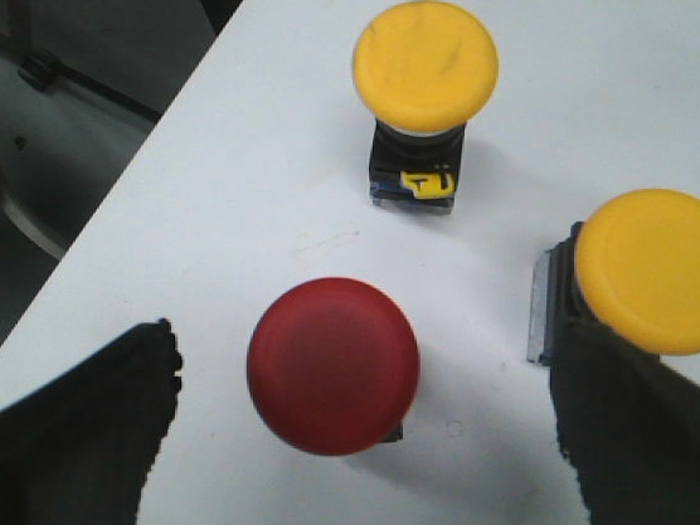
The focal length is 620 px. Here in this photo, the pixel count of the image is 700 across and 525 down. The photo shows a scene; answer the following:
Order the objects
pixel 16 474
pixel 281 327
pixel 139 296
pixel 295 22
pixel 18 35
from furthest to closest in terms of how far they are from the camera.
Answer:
pixel 18 35
pixel 295 22
pixel 139 296
pixel 281 327
pixel 16 474

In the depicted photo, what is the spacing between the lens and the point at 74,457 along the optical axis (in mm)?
81

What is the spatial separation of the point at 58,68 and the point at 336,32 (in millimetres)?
980

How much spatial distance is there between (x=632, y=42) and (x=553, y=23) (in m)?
0.031

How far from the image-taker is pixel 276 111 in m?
0.238

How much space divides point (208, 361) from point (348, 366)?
0.092 m

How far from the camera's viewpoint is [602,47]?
23.6cm

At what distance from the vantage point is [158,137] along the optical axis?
23.8cm

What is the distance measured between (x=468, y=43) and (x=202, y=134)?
12.0cm

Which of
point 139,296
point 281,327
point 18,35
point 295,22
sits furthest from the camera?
point 18,35

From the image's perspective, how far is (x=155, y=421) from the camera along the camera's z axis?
106 millimetres

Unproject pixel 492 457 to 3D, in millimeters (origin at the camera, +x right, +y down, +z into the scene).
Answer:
(45, 62, 200)

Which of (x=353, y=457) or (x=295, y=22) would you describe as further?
(x=295, y=22)

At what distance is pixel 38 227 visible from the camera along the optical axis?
0.692 metres

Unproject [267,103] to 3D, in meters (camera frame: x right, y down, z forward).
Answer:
(-0.032, -0.062, 0.239)

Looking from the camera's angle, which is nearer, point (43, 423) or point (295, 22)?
point (43, 423)

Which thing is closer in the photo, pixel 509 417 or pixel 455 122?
pixel 455 122

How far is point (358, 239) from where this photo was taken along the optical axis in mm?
222

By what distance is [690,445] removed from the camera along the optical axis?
7.5cm

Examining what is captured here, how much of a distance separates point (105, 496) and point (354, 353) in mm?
60

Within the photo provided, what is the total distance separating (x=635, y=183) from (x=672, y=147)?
0.021m

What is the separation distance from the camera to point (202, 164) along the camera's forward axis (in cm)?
23.4

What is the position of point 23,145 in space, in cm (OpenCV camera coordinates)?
(-56.3, -20.3, 107.8)
